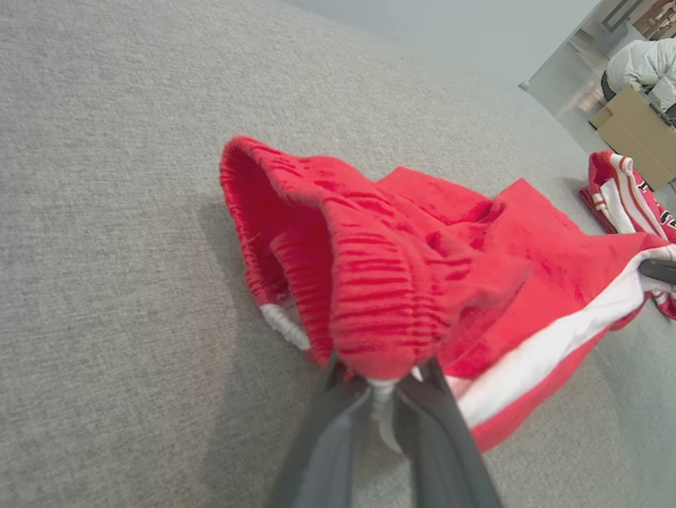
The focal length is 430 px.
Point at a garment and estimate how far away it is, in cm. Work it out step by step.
Pixel: (672, 64)
Opposite edges: (668, 39), (671, 105)
Size in pixels = √((671 - 668)² + (105 - 39)²) = 66 px
Real size ≈ 40.4 cm
Depth = focal length · real size / size in pixels = 430 · 40.4 / 66 = 263.2 cm
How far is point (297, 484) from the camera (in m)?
0.061
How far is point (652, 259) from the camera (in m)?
0.265
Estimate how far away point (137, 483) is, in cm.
11.8
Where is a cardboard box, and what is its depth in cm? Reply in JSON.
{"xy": [634, 129], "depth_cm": 247.1}
